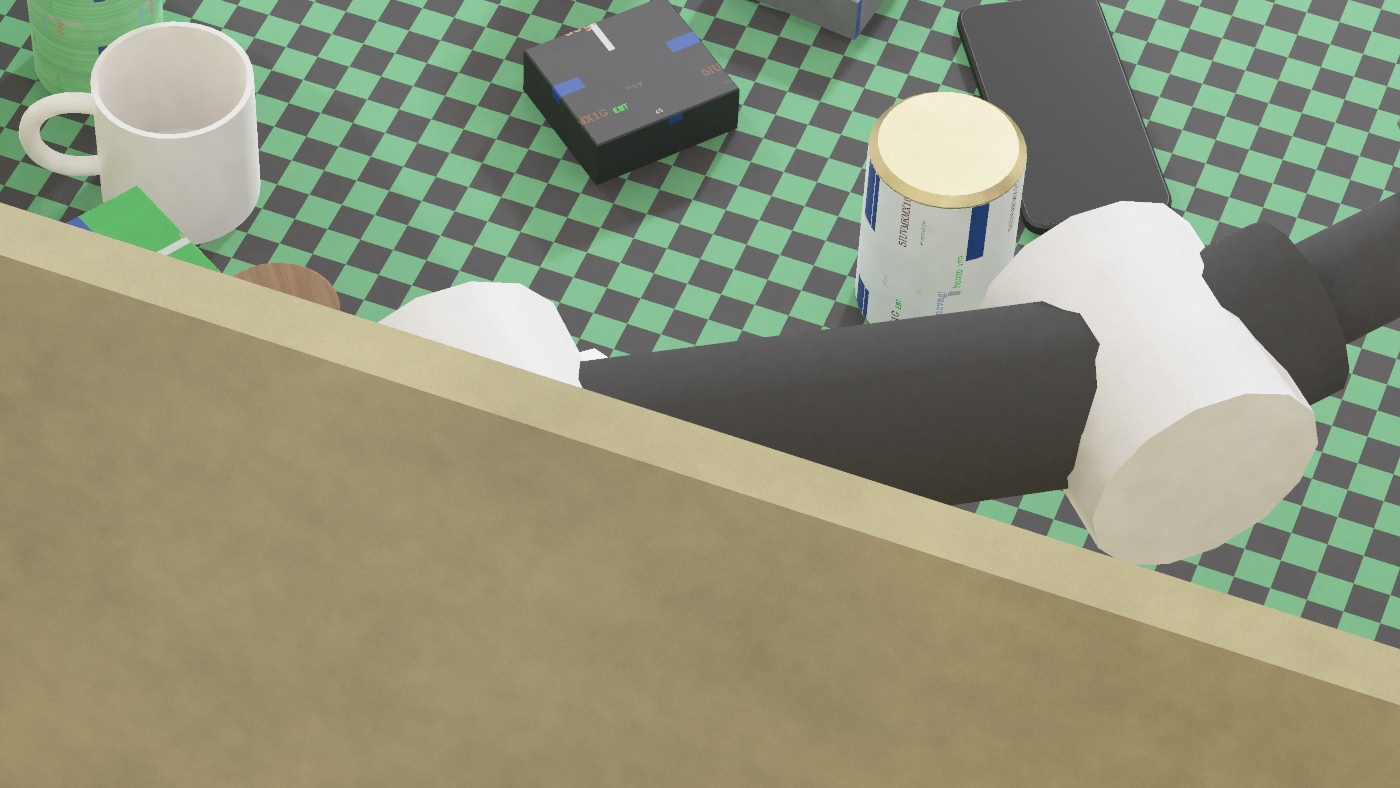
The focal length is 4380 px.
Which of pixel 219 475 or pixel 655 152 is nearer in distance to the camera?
pixel 219 475

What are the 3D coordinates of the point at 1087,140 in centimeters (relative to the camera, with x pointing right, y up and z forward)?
(19.3, 12.6, 218.5)

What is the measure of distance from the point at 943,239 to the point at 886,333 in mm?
387

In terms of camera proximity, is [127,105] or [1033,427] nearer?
[1033,427]

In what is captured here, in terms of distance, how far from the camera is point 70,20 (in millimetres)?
2134

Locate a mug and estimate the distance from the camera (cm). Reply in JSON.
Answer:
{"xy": [166, 126], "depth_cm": 217.2}

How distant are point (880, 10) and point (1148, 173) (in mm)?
175

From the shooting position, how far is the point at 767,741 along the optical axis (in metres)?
1.424

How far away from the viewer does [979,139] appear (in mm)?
2043

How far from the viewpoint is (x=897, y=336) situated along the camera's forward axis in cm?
165.3

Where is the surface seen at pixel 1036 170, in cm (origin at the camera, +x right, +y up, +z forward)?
(16.7, 11.1, 217.1)

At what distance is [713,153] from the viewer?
2182 mm

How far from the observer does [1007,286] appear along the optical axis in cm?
170.1

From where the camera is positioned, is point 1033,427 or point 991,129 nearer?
point 1033,427

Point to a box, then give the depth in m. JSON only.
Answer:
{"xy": [630, 90], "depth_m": 2.167}

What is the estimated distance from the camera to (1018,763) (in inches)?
54.42

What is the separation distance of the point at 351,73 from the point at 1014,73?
33.5cm

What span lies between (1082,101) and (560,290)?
11.39 inches

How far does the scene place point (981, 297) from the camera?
2078mm
